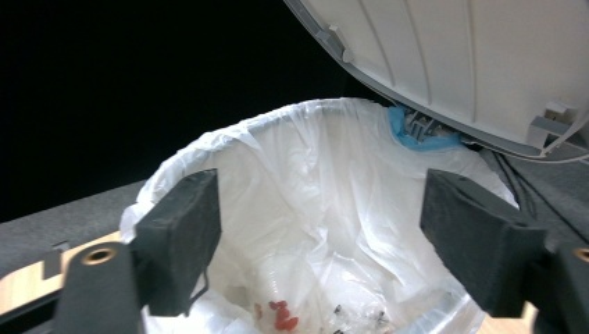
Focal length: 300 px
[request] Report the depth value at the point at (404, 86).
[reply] around 22.4 cm
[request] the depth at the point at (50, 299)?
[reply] around 36.7 cm
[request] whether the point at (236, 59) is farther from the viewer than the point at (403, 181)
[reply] yes
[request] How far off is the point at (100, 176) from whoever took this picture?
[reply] around 104.8 cm
